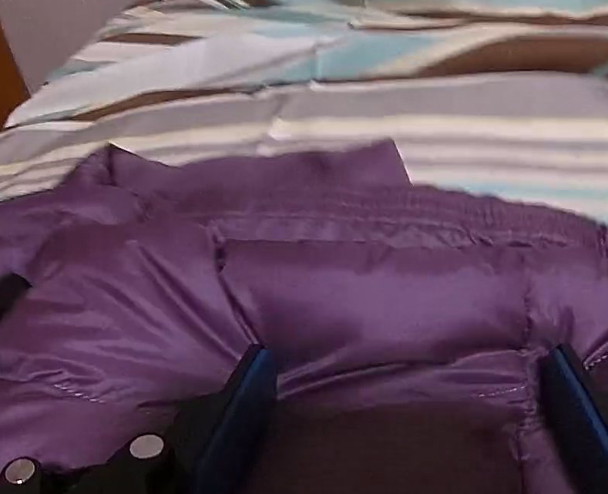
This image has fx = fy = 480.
- Estimate how far from the lens the spot at (226, 246) is.
[A] 7 cm
[B] 14 cm
- [B]
- Does the spot at (578, 416) fall at a range of less than 18 cm from the camera?
[A] No
[B] Yes
- [B]
- Distance from camera: which is greater, the spot at (563, 73) or the spot at (270, 270)?
[A] the spot at (270, 270)
[B] the spot at (563, 73)
- [B]
